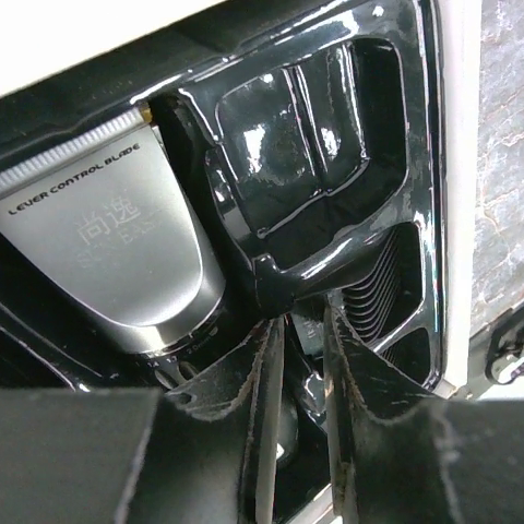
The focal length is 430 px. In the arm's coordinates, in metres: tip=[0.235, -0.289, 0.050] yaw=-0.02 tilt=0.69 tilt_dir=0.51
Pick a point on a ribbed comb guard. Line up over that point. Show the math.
Ribbed comb guard: at (376, 292)
Where the gripper would land: (302, 317)
Gap right in the image: about 0.026 m
Gap up in the image: about 0.005 m
Image right, in the arm's axes = (cos(yaw), sin(yaw)) = (cos(-0.02), sin(-0.02)) = (1.000, -0.020)
Image up, in the arm's axes = (-sin(yaw), cos(yaw)) = (0.020, 1.000)
Move = gap right * image right + gap up * image up = 0.026 * (1.000, -0.020) + 0.005 * (0.020, 1.000) = (0.026, 0.004) m
Goal = tip + move = (0.235, -0.289) + (0.026, 0.004) = (0.261, -0.285) m
Length of the move = sqrt(0.026^2 + 0.004^2) = 0.026 m
Lined up before the move (within 0.02 m)? 0.026 >= 0.02, so no
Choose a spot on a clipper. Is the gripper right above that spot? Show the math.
Clipper: at (116, 257)
Where the gripper would land: (302, 317)
Gap right in the image: about -0.054 m
Gap up in the image: about 0.044 m
Image right, in the arm's axes = (cos(yaw), sin(yaw)) = (cos(-0.02), sin(-0.02)) = (1.000, -0.020)
Image up, in the arm's axes = (-sin(yaw), cos(yaw)) = (0.020, 1.000)
Move = gap right * image right + gap up * image up = -0.054 * (1.000, -0.020) + 0.044 * (0.020, 1.000) = (-0.053, 0.045) m
Goal = tip + move = (0.235, -0.289) + (-0.053, 0.045) = (0.182, -0.244) m
Length of the move = sqrt((-0.053)^2 + 0.045^2) = 0.070 m
Lined up (within 0.02 m)? 0.070 >= 0.02, so no
